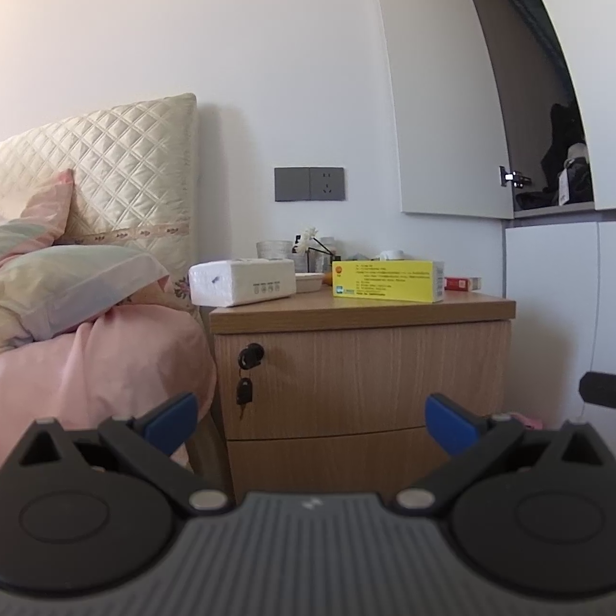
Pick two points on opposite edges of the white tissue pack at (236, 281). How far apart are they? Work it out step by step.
Physical size ≈ 15.9 cm
Opposite edges: (189, 287), (295, 275)
Size in pixels = √((295 − 189)² + (287 − 275)²) = 107 px
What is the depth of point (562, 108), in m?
0.78
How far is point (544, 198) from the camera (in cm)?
77.3
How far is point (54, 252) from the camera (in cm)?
38.5
